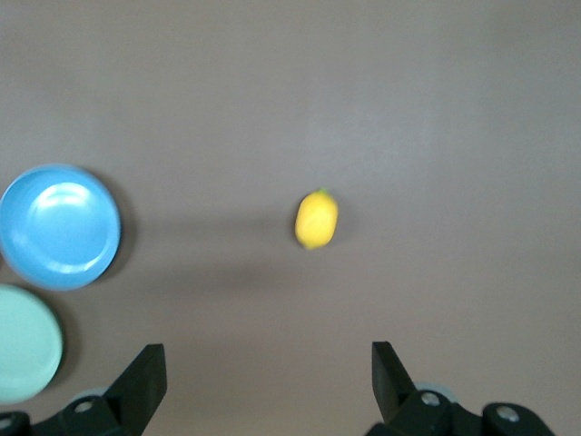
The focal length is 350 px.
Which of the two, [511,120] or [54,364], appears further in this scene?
[54,364]

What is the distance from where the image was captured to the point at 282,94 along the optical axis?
0.56 meters

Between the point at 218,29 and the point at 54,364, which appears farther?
the point at 54,364

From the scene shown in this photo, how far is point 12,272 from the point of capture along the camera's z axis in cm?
59.9

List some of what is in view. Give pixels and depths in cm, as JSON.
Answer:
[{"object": "lemon", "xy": [316, 220], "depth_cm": 50.8}, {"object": "blue plate", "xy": [60, 227], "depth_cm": 57.9}]

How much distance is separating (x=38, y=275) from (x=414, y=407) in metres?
0.66

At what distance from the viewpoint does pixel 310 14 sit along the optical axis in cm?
54.2

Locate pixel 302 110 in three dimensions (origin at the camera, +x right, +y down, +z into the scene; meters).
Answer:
(0.016, -0.173, 0.557)

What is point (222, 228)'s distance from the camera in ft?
1.90

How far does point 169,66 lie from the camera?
1.827 ft

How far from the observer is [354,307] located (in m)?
0.58

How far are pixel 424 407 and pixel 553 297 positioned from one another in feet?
2.02

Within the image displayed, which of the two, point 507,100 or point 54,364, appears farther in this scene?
point 54,364

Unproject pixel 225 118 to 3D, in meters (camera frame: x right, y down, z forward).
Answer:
(-0.108, -0.162, 0.562)

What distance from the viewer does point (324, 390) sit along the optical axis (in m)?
0.60

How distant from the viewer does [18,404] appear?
622mm

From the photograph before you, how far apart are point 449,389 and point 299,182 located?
0.43 metres

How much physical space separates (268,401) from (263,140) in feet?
1.46
